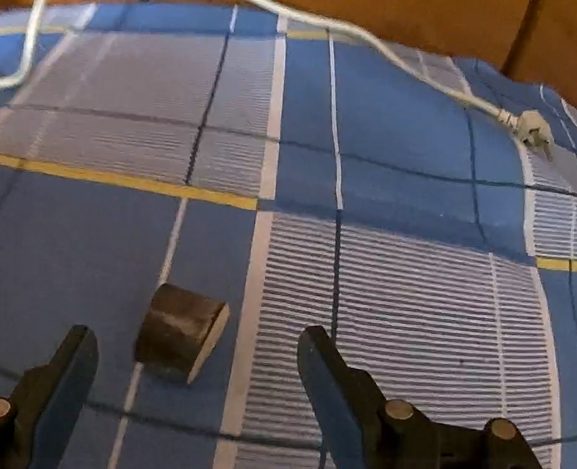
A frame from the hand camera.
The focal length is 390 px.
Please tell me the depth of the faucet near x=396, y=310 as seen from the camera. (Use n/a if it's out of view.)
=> n/a
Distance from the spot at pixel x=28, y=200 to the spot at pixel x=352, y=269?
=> 6.3 in
